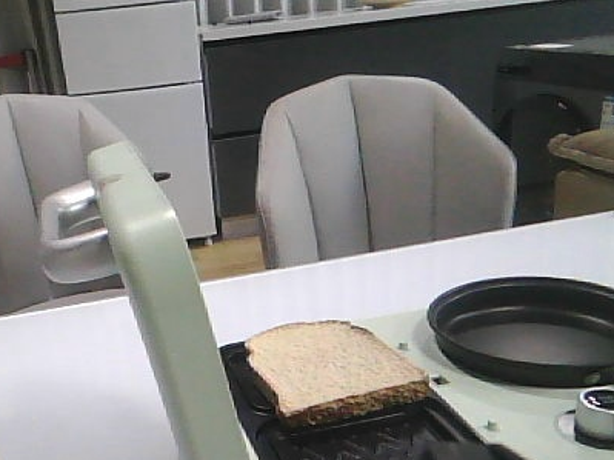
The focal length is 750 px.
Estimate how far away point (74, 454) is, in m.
0.60
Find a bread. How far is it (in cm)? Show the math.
Position in the image: (325, 373)
Edge pixels: (260, 384), (398, 352)
Apparent size = sqrt((398 - 260)**2 + (384 - 352)**2) = 142 px
Physical size ~ 10.4 cm
Depth = focal length * physical size / apparent size = 750 * 10.4 / 142 = 54.9 cm
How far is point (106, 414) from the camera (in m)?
0.66
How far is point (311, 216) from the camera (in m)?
1.41
